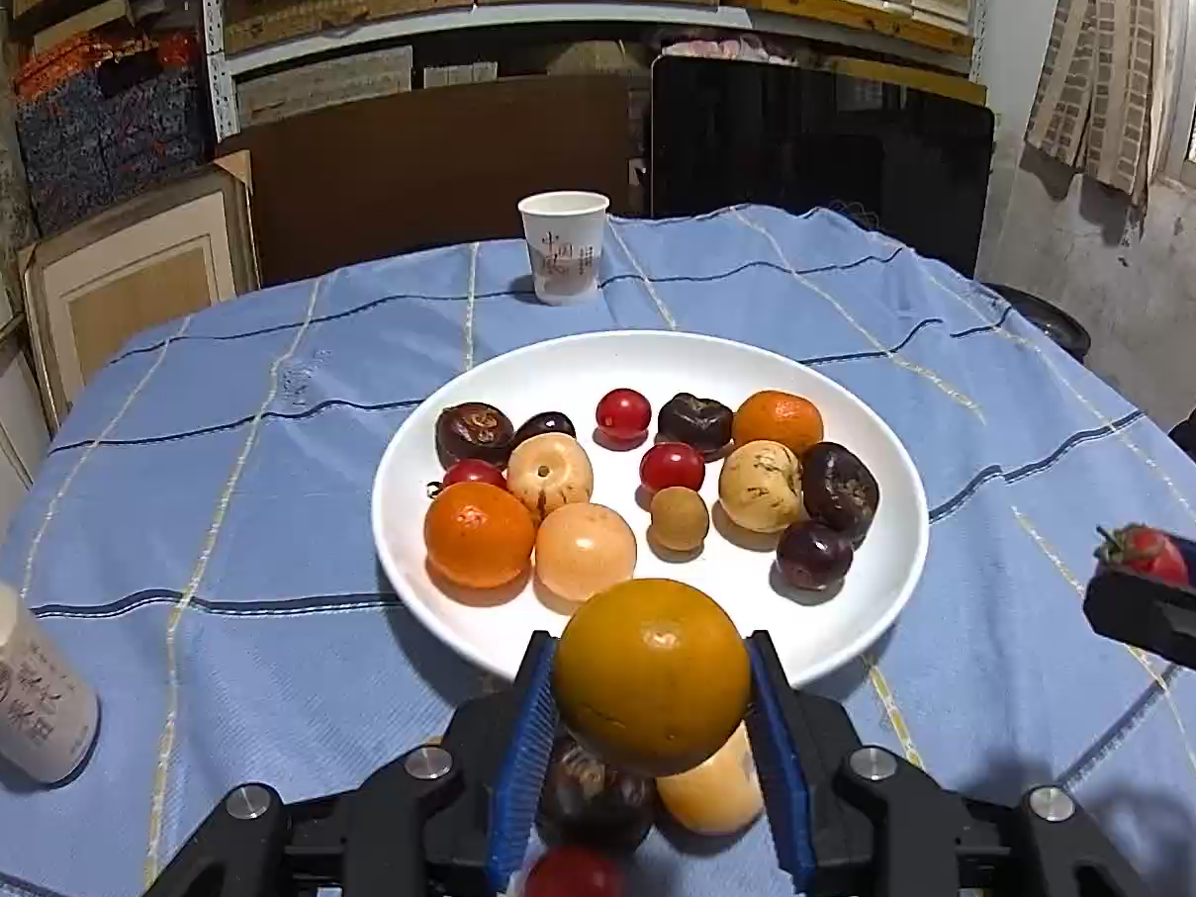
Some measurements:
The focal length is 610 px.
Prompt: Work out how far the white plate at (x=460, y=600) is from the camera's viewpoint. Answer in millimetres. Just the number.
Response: 238

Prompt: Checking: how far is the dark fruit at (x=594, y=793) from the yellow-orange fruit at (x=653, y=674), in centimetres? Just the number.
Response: 11

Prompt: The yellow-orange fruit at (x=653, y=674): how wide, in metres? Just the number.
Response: 0.04

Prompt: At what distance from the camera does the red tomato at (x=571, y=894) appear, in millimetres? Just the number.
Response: 149

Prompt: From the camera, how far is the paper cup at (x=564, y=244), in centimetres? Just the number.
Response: 44

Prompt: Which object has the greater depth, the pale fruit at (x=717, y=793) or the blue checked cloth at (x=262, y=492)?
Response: blue checked cloth

